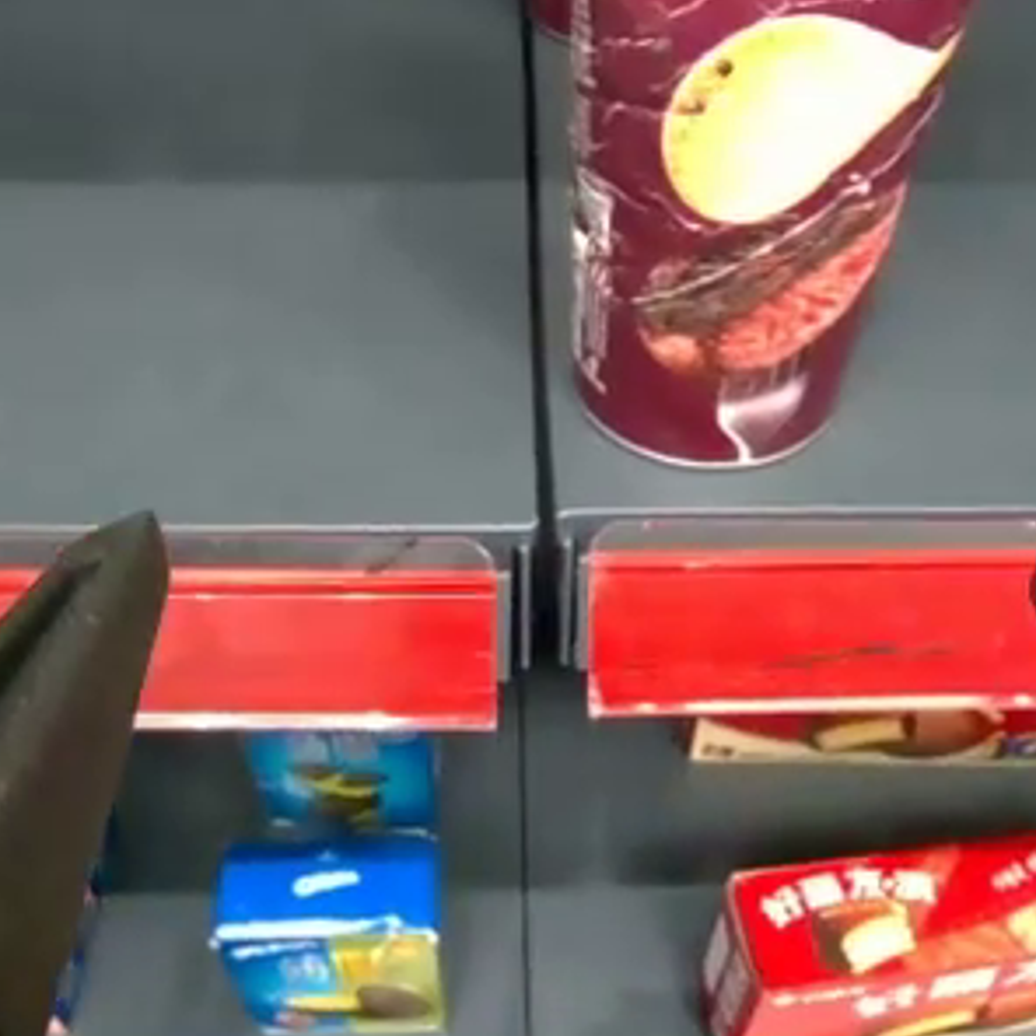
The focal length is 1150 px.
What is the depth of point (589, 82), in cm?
21.4
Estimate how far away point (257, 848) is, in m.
0.50
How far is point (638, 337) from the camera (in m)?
0.24
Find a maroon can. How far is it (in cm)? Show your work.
Pixel: (761, 190)
Endpoints: (575, 213), (901, 213)
Apparent size = 901 - 575 = 326 px
Real size ≈ 6.5 cm
Distance from the camera = focal length × real size / apparent size = 1150 × 6.5 / 326 = 22.9 cm
